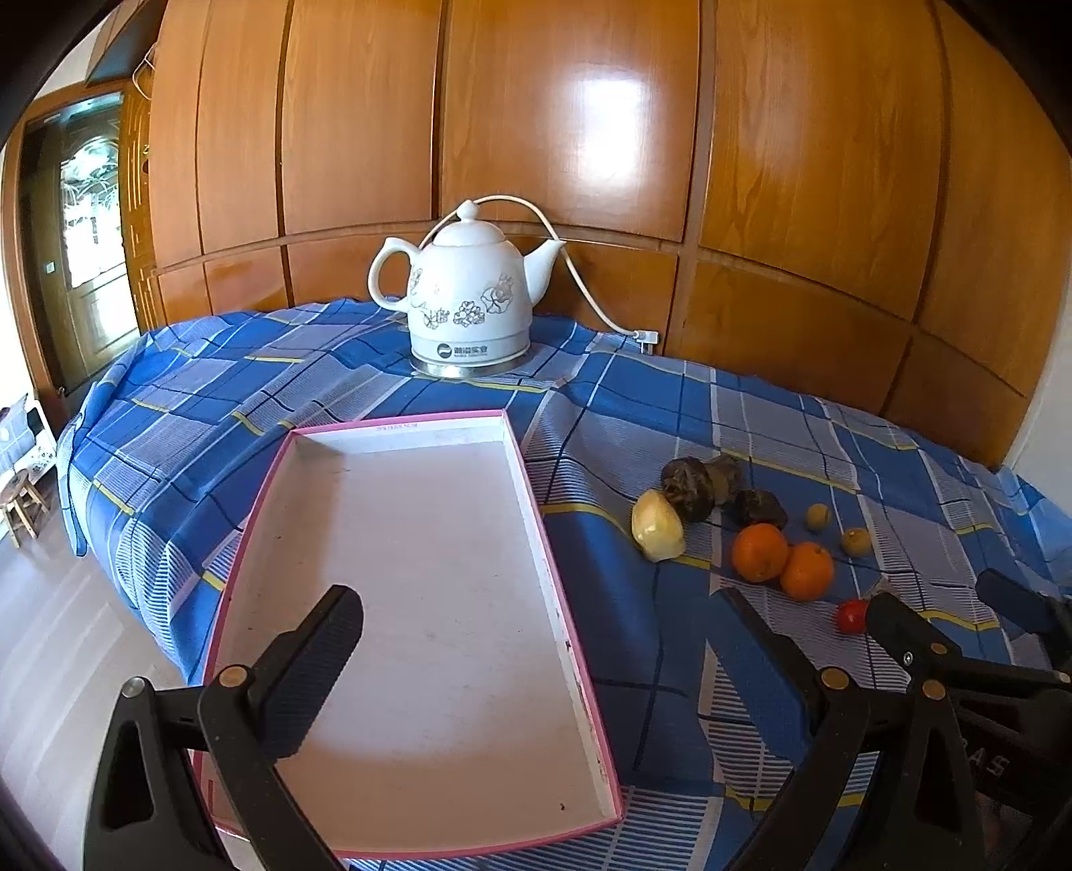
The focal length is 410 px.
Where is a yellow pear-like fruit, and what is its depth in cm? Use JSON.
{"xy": [656, 524], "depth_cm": 25.7}
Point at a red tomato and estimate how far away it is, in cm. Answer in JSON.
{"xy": [850, 615], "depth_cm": 20.3}
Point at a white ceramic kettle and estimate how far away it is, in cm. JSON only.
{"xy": [470, 297], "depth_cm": 40.8}
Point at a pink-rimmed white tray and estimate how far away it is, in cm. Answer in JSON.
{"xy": [455, 736], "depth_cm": 16.3}
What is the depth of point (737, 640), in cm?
8.8
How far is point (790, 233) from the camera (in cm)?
41.1
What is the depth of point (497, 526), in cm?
27.5
